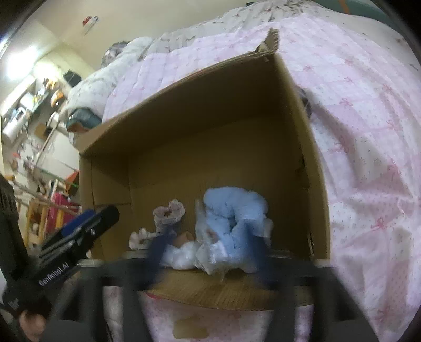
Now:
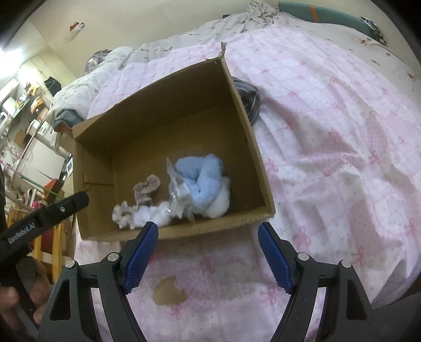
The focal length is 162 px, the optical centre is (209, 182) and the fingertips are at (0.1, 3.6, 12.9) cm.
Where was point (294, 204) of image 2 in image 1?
[341, 260]
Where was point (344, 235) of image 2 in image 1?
[377, 294]
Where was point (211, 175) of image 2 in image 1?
[252, 227]
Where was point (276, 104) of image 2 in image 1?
[327, 116]
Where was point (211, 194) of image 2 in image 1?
[250, 253]
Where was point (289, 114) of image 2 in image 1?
[344, 133]
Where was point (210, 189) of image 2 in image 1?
[249, 246]
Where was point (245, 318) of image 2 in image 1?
out of view
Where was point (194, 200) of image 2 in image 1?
[229, 261]
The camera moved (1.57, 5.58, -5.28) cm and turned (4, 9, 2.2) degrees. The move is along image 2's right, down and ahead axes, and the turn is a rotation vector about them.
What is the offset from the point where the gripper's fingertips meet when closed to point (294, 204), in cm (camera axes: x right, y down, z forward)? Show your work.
Match in image 1: (341, 260)
Lens distortion: too large to triangulate
Depth ≈ 17.8 cm
Right of the camera ≈ 10.5 cm
Down from the camera ≈ 2.8 cm
From the fingertips = (right, down, depth) − fingertips = (10.5, 2.8, 17.8) − (0.1, 3.6, 12.9) = (10.4, -0.8, 4.9) cm
Would the fingertips close on that exact spot? no
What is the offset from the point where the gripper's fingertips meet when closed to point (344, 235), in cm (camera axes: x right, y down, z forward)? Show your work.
Match in image 1: (377, 294)
Lens distortion: too large to triangulate
Depth ≈ 13.6 cm
Right of the camera ≈ 16.2 cm
Down from the camera ≈ 6.4 cm
From the fingertips = (right, down, depth) − fingertips = (16.2, 6.4, 13.6) − (0.1, 3.6, 12.9) = (16.1, 2.8, 0.7) cm
Would the fingertips close on that exact spot? no
